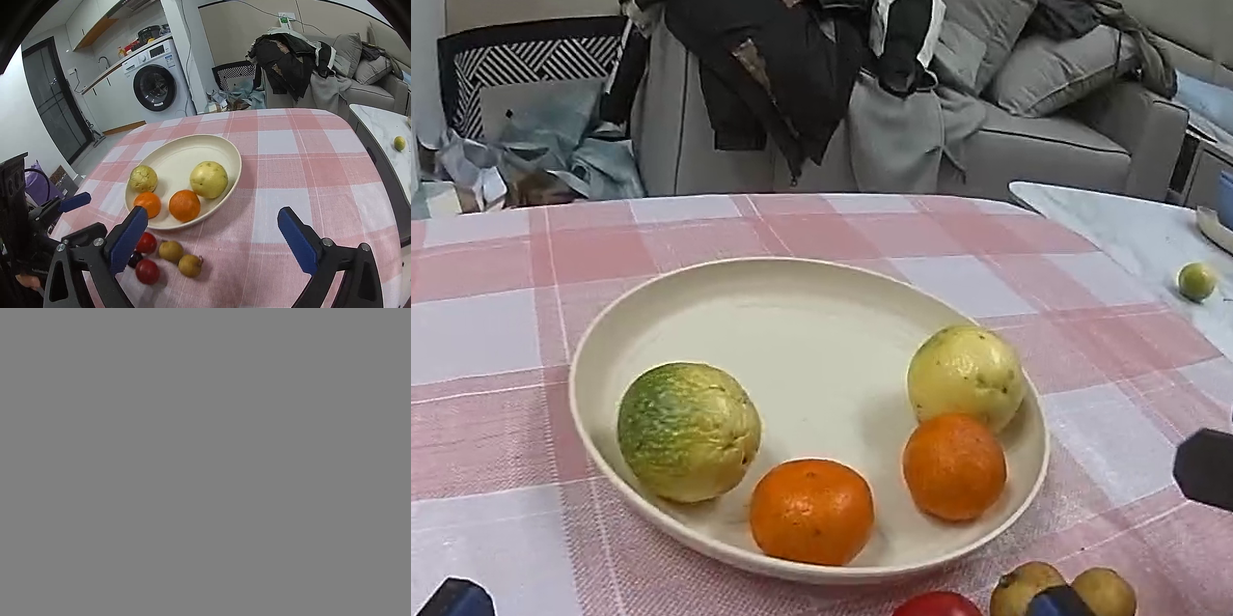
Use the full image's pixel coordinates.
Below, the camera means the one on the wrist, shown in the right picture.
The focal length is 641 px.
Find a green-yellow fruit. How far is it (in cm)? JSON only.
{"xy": [689, 432], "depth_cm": 19.6}
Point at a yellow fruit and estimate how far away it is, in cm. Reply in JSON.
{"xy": [966, 380], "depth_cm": 23.2}
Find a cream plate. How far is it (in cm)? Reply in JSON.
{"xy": [776, 333], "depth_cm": 30.6}
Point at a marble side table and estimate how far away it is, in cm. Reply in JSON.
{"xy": [1140, 240], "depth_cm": 77.5}
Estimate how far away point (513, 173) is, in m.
1.247
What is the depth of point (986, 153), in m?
1.194
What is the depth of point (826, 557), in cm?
18.8
